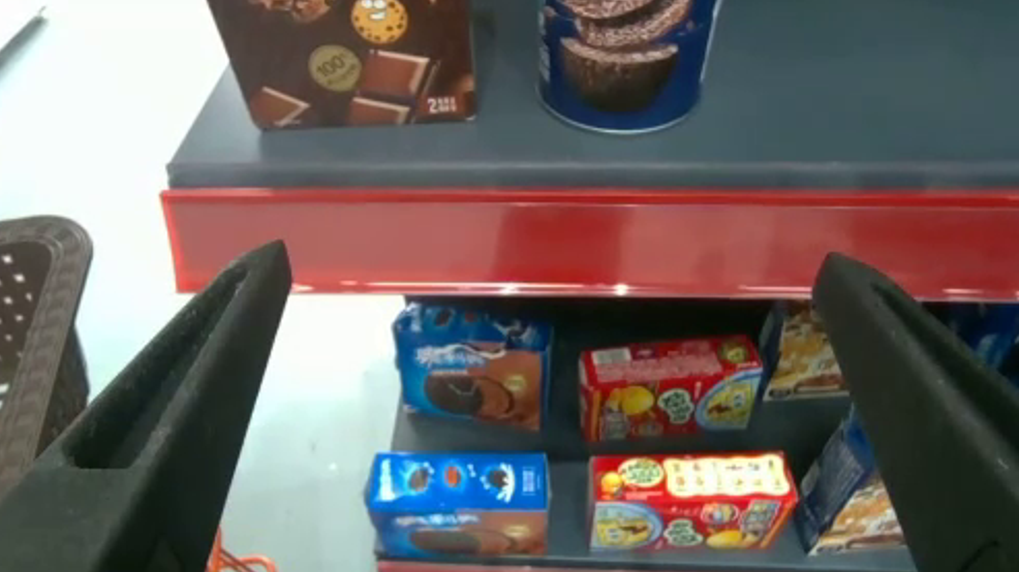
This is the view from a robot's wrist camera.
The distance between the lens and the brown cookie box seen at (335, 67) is 23.3 centimeters.
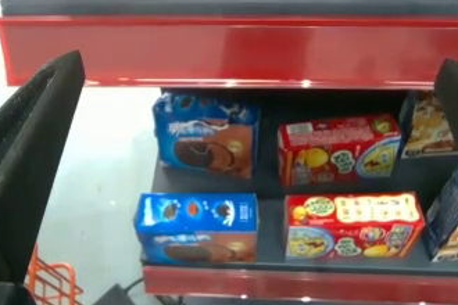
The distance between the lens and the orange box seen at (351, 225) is 46.5 centimeters.
